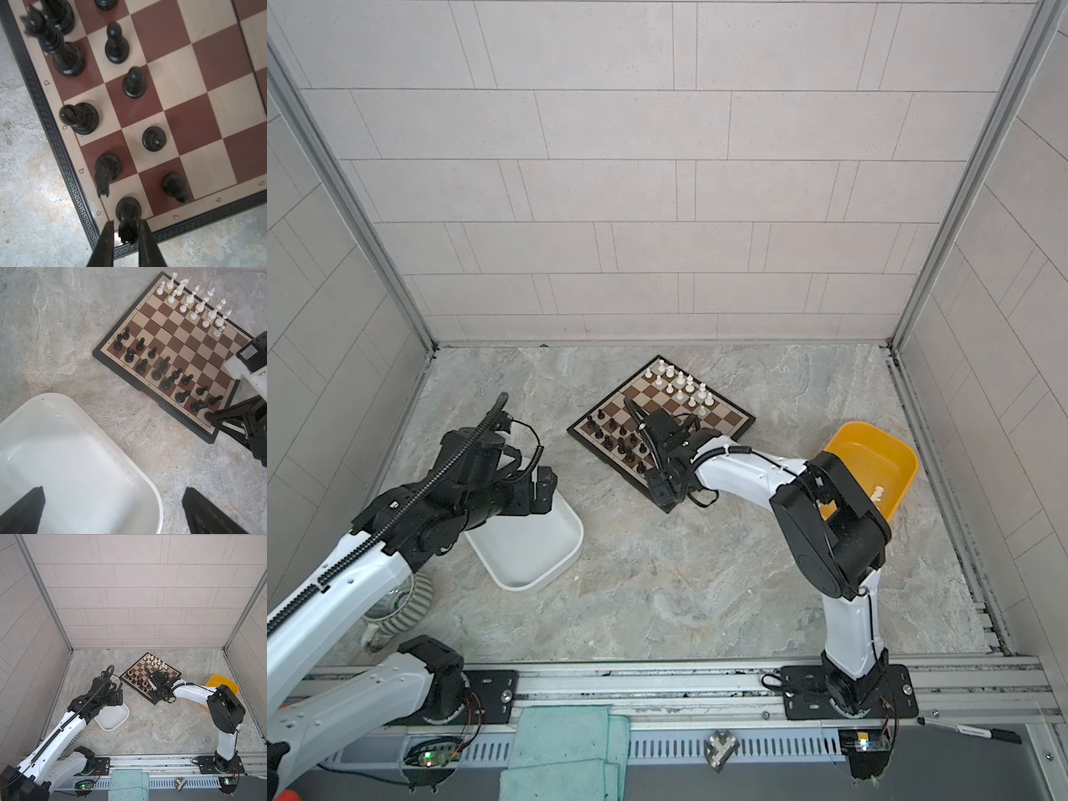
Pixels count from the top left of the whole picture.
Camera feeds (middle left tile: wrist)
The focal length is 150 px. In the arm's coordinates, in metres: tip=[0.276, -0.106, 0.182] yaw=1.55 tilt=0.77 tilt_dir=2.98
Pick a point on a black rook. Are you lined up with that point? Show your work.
Black rook: pixel (207, 415)
Where the gripper would land, going straight down: (99, 472)
Gap right in the image ≈ 0.210 m
Gap up in the image ≈ 0.094 m
Image right, in the arm's axes = (cos(yaw), sin(yaw)) = (cos(1.55), sin(1.55)) = (0.021, 1.000)
Image up, in the arm's axes = (-sin(yaw), cos(yaw)) = (-1.000, 0.021)
Move = gap right × image right + gap up × image up = 0.210 × (0.021, 1.000) + 0.094 × (-1.000, 0.021) = (-0.090, 0.212) m
New position = tip + move = (0.276, -0.106) + (-0.090, 0.212) = (0.186, 0.106) m
Distance to move = √((-0.090)² + 0.212²) = 0.230 m
Lined up (within 0.02 m)? 0.230 ≥ 0.02, so no
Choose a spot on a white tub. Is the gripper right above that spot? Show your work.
White tub: pixel (69, 401)
Where the gripper would land, going straight down: (99, 472)
Gap right in the image ≈ -0.048 m
Gap up in the image ≈ 0.096 m
Image right, in the arm's axes = (cos(yaw), sin(yaw)) = (cos(1.55), sin(1.55)) = (0.021, 1.000)
Image up, in the arm's axes = (-sin(yaw), cos(yaw)) = (-1.000, 0.021)
Move = gap right × image right + gap up × image up = -0.048 × (0.021, 1.000) + 0.096 × (-1.000, 0.021) = (-0.097, -0.046) m
New position = tip + move = (0.276, -0.106) + (-0.097, -0.046) = (0.179, -0.152) m
Distance to move = √((-0.097)² + (-0.046)²) = 0.107 m
Lined up (within 0.02 m)? 0.107 ≥ 0.02, so no
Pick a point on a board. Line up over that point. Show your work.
Board: pixel (184, 343)
Where the gripper would land, going straight down: (99, 472)
Gap right in the image ≈ 0.188 m
Gap up in the image ≈ 0.251 m
Image right, in the arm's axes = (cos(yaw), sin(yaw)) = (cos(1.55), sin(1.55)) = (0.021, 1.000)
Image up, in the arm's axes = (-sin(yaw), cos(yaw)) = (-1.000, 0.021)
Move = gap right × image right + gap up × image up = 0.188 × (0.021, 1.000) + 0.251 × (-1.000, 0.021) = (-0.247, 0.193) m
New position = tip + move = (0.276, -0.106) + (-0.247, 0.193) = (0.029, 0.087) m
Distance to move = √((-0.247)² + 0.193²) = 0.313 m
Lined up already (within 0.02 m)? 0.313 ≥ 0.02, so no
